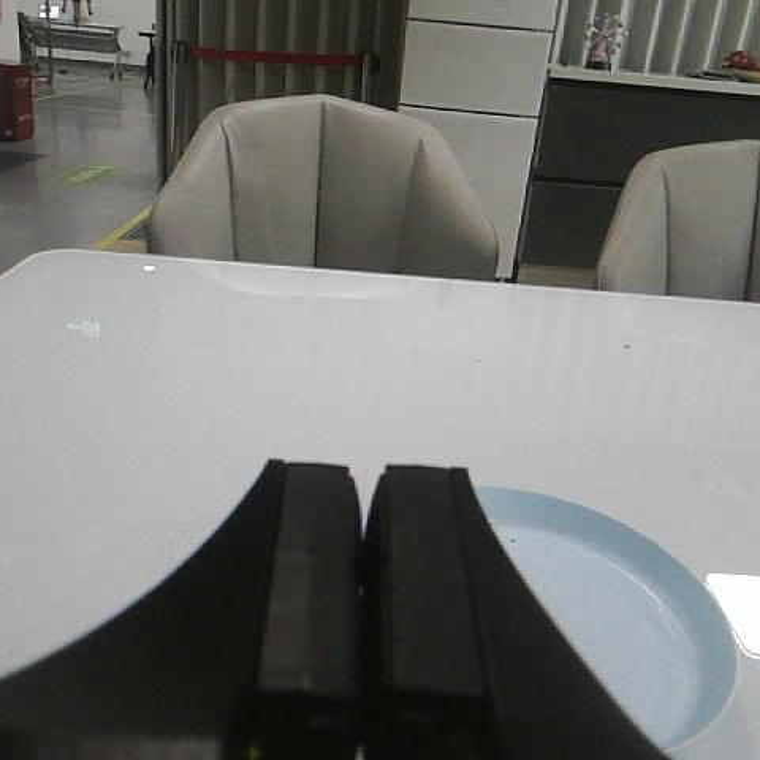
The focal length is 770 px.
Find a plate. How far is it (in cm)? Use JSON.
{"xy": [640, 618], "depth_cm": 38.3}
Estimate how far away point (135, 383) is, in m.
0.578
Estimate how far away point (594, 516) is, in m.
0.443
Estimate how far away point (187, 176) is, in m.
1.045
